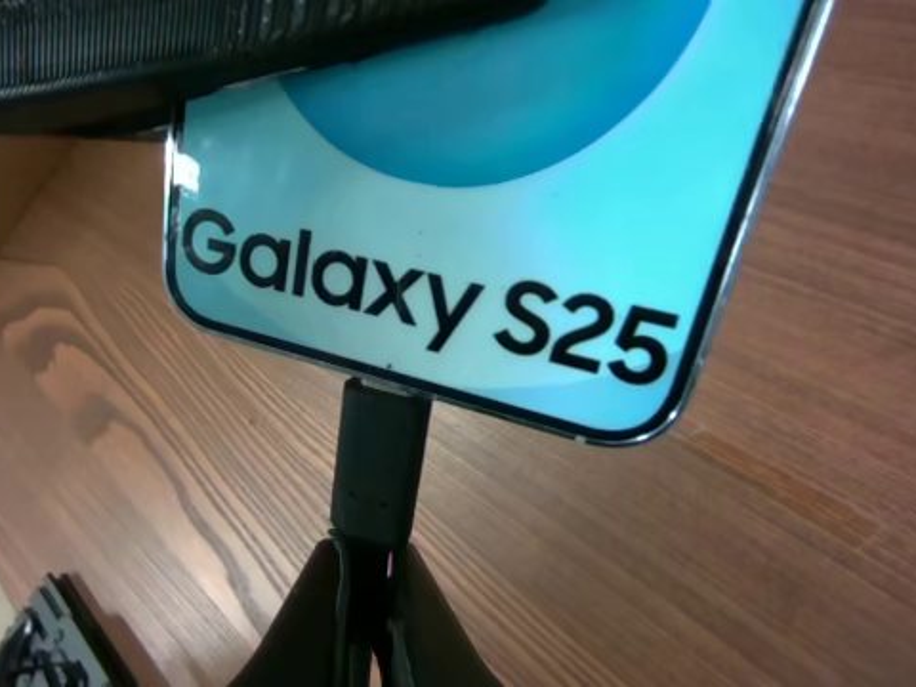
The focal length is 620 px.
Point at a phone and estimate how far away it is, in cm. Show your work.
Pixel: (462, 208)
Opposite edges: (249, 87), (747, 232)
Apparent span = sqrt((747 - 249)^2 + (232 - 87)^2) = 519 px
Actual span ≈ 6.0 cm
Depth = focal length * actual span / apparent span = 620 * 6.0 / 519 = 7.2 cm
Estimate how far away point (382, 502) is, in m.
0.09
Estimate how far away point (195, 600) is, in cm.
44.6
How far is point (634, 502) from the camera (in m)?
0.34
